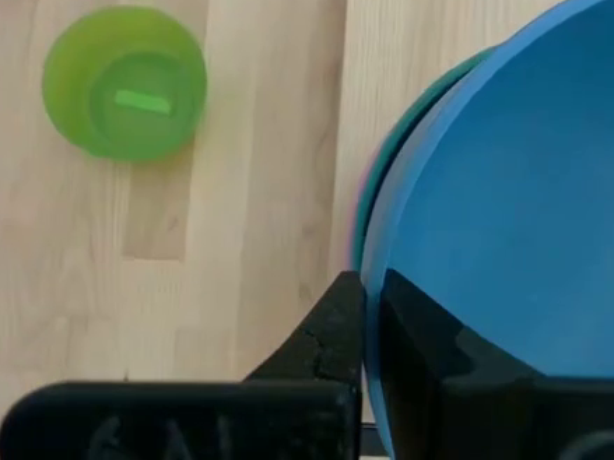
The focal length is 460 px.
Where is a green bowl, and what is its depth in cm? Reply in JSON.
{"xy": [125, 80], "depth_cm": 37.1}
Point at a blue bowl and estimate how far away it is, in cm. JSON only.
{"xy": [567, 217], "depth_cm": 14.5}
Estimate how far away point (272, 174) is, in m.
0.377
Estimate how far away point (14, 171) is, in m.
0.358
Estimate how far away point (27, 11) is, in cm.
37.3
